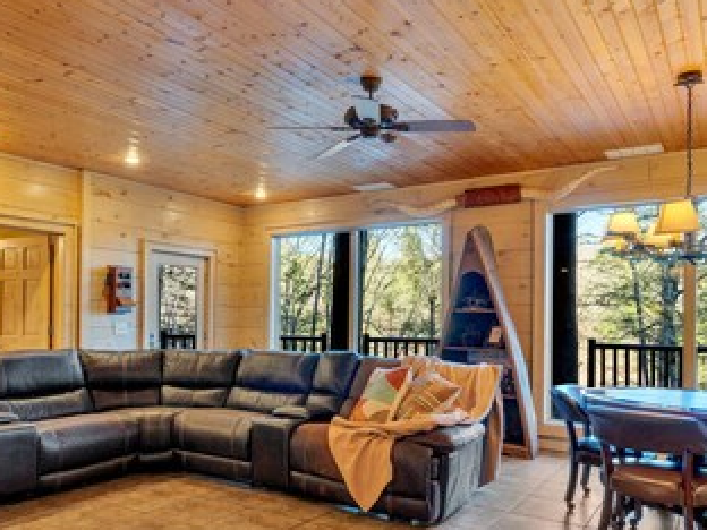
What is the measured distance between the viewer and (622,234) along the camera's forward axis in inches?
151

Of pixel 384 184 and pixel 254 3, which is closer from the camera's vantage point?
pixel 254 3

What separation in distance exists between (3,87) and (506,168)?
4247 mm

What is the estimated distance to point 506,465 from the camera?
5130 millimetres

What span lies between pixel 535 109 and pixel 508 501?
2.71 meters

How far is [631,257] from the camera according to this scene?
12.7 feet

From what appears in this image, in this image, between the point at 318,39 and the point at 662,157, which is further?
the point at 662,157

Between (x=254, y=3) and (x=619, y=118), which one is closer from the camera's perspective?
(x=254, y=3)

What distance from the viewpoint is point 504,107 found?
14.4 feet

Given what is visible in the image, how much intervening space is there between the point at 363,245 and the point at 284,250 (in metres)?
1.40

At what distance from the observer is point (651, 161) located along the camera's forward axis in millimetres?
5472

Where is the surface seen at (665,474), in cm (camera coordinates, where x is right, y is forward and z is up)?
(162, 316, -110)

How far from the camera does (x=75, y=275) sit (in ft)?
19.7

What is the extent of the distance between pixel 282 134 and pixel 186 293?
10.2ft

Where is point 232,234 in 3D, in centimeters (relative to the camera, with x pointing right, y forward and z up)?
(-156, 785, 37)

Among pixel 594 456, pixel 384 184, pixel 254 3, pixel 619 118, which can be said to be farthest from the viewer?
pixel 384 184

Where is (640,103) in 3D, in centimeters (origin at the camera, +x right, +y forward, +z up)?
(192, 428, 107)

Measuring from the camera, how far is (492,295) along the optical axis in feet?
18.7

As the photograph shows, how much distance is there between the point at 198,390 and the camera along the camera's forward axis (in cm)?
523

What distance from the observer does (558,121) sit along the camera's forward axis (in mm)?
4644

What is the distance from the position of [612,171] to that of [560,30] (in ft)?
8.72

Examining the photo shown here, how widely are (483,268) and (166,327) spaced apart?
12.5 ft

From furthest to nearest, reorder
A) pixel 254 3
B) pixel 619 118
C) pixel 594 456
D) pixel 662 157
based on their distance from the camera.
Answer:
1. pixel 662 157
2. pixel 619 118
3. pixel 594 456
4. pixel 254 3
